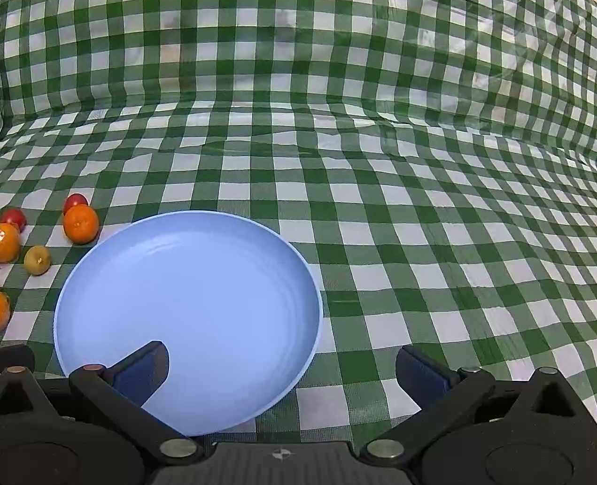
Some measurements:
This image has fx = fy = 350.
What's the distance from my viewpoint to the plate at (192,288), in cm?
Along the camera's viewing axis, the plate at (192,288) is 27 centimeters out.
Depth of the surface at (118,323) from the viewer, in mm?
Measured from the camera, the surface at (118,323) is 236 millimeters away.
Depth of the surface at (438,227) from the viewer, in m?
The range from the camera to the surface at (438,227) is 0.37 meters.
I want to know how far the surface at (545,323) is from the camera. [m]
From the viewpoint of this photo, the surface at (545,323) is 0.28 meters away.
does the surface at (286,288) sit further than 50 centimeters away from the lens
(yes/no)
No.
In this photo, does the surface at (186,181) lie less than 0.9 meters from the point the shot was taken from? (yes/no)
Yes.
